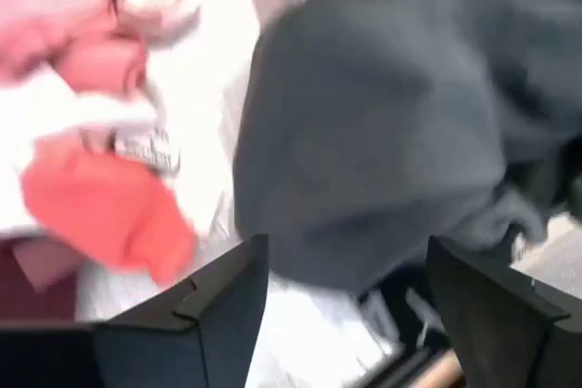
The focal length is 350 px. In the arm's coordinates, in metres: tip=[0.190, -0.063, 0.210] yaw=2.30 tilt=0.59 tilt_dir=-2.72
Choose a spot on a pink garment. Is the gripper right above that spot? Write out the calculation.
Pink garment: pixel (65, 32)
Spot straight below the gripper: (282, 258)
Gap right in the picture ≈ -0.170 m
Gap up in the picture ≈ 0.160 m
Picture right, in the arm's axes = (cos(yaw), sin(yaw)) = (cos(2.30), sin(2.30)) = (-0.666, 0.746)
Picture up, in the arm's axes = (-sin(yaw), cos(yaw)) = (-0.746, -0.666)
Move = gap right × picture right + gap up × picture up = -0.170 × (-0.666, 0.746) + 0.160 × (-0.746, -0.666) = (-0.006, -0.233) m
Goal = tip + move = (0.190, -0.063) + (-0.006, -0.233) = (0.184, -0.296) m
Distance to move = √((-0.006)² + (-0.233)²) = 0.233 m
Lined up (within 0.02 m)? 0.233 ≥ 0.02, so no
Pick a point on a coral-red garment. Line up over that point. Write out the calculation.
Coral-red garment: pixel (98, 199)
Spot straight below the gripper: (282, 258)
Gap right in the picture ≈ -0.135 m
Gap up in the picture ≈ 0.038 m
Picture right, in the arm's axes = (cos(yaw), sin(yaw)) = (cos(2.30), sin(2.30)) = (-0.666, 0.746)
Picture up, in the arm's axes = (-sin(yaw), cos(yaw)) = (-0.746, -0.666)
Move = gap right × picture right + gap up × picture up = -0.135 × (-0.666, 0.746) + 0.038 × (-0.746, -0.666) = (0.062, -0.126) m
Goal = tip + move = (0.190, -0.063) + (0.062, -0.126) = (0.252, -0.189) m
Distance to move = √(0.062² + (-0.126)²) = 0.140 m
Lined up to begin with (within 0.02 m)? 0.140 ≥ 0.02, so no
